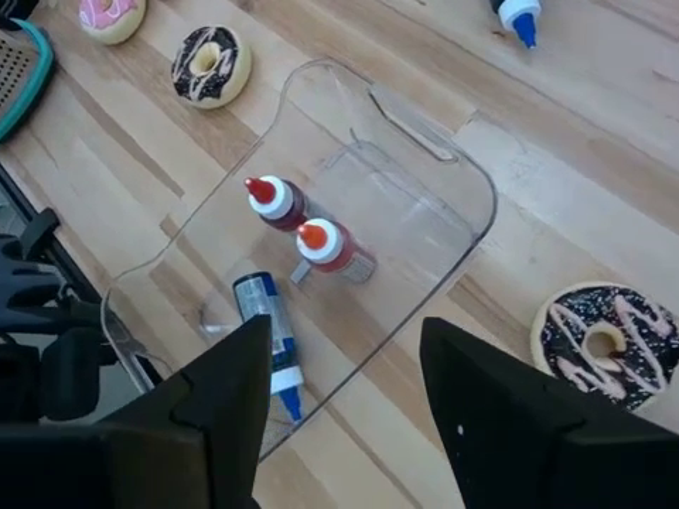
- camera depth of the point at column 393, row 424: 14.1 inches.
- camera depth of the point at column 375, row 368: 14.6 inches.
- camera depth of the point at column 481, row 444: 3.1 inches.
